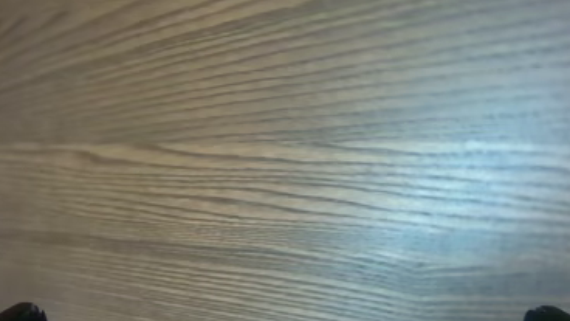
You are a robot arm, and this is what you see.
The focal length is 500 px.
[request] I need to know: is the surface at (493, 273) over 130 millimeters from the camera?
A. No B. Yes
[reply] B
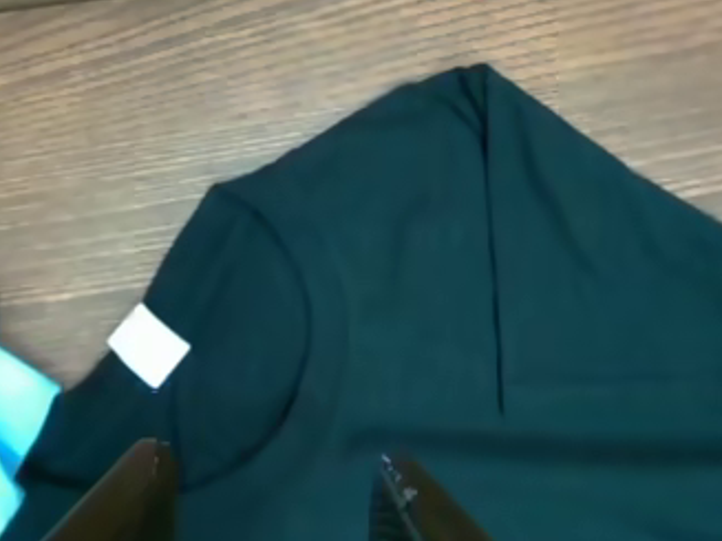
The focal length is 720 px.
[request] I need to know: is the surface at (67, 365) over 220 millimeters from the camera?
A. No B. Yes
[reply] B
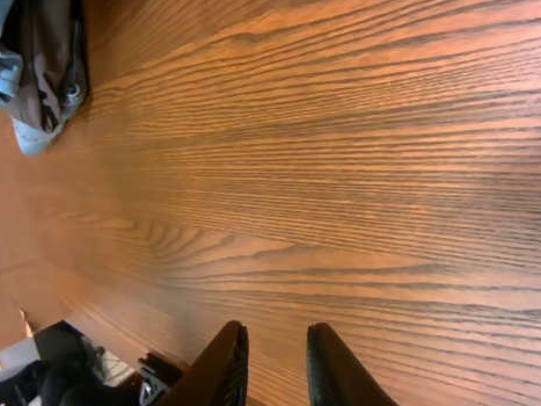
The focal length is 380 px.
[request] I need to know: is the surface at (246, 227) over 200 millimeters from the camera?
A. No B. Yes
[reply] B
